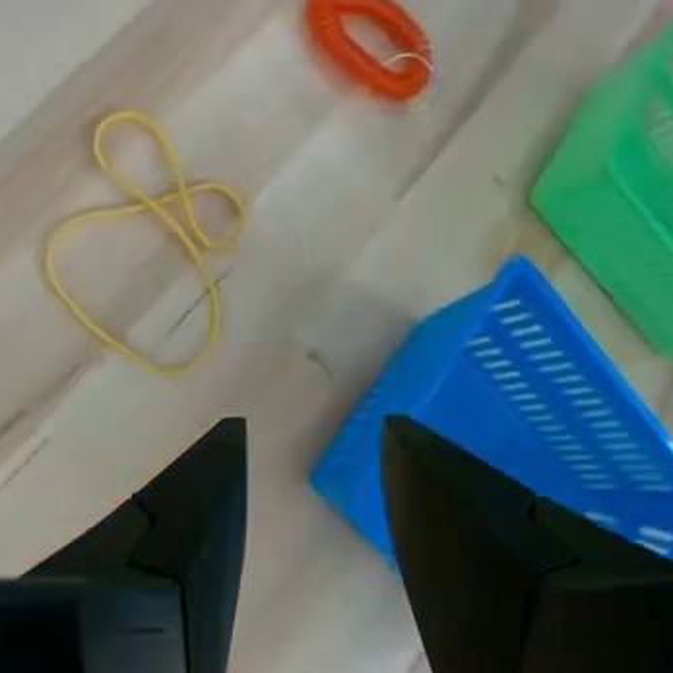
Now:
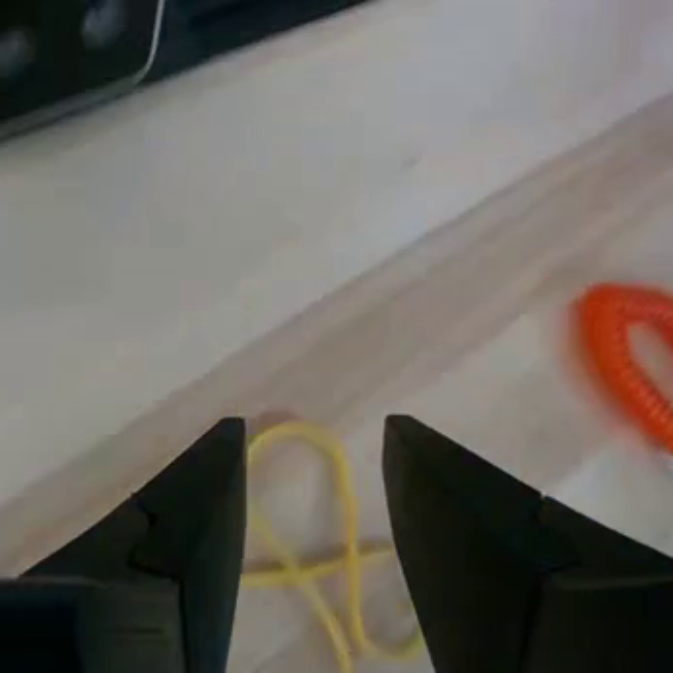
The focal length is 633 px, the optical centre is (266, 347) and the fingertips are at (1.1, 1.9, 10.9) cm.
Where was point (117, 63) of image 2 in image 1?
out of view
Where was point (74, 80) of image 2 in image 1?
out of view
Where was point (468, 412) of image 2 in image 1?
[242, 95]
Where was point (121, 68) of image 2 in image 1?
out of view
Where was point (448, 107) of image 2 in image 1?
out of view
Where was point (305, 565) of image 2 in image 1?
[155, 198]
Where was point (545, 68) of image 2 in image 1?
out of view
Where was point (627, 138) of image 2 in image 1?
out of view
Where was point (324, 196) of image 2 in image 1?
out of view
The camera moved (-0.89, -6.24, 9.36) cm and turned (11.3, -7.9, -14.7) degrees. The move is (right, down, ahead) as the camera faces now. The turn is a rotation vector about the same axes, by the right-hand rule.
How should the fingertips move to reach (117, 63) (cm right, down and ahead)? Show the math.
Match in image 1: out of view, so can't triangulate
Depth by eye ≈ 12.6 cm
Right of the camera = (x - centre x) × depth / focal length = (117 - 266) × 12.6 / 633 = -3.0 cm
Down from the camera = (y - centre y) × depth / focal length = (63 - 347) × 12.6 / 633 = -5.7 cm
From the fingertips = (right, down, depth) - fingertips = (-3.0, -5.7, 12.6) - (1.1, 1.9, 10.9) = (-4.1, -7.6, 1.7) cm
Would closing now pinch that exact spot? no
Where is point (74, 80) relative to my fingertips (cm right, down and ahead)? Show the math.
Match in image 1: out of view, so can't triangulate
Depth by eye ≈ 12.3 cm
Right of the camera = (x - centre x) × depth / focal length = (74 - 266) × 12.3 / 633 = -3.7 cm
Down from the camera = (y - centre y) × depth / focal length = (80 - 347) × 12.3 / 633 = -5.2 cm
From the fingertips = (right, down, depth) - fingertips = (-3.7, -5.2, 12.3) - (1.1, 1.9, 10.9) = (-4.8, -7.1, 1.4) cm
Would closing now pinch that exact spot? no
